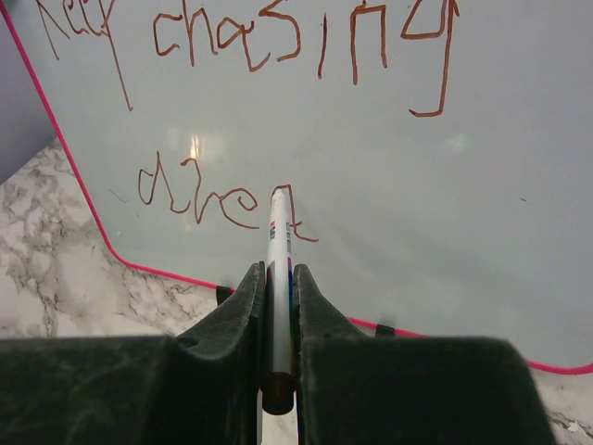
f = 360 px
Let me know the depth of the surface at <130, 51>. Measure in inches. Number only.
9.2
Let me know the depth of the surface at <580, 371>. Measure in inches. Number only.
8.9
Let me know the depth of the surface at <186, 147>. Measure in inches. Number only.
10.2
Let me know the depth of the surface at <198, 254>. Measure in inches. Number only.
12.6
Let me know the depth of the surface at <378, 333>. Measure in inches. Number only.
10.6
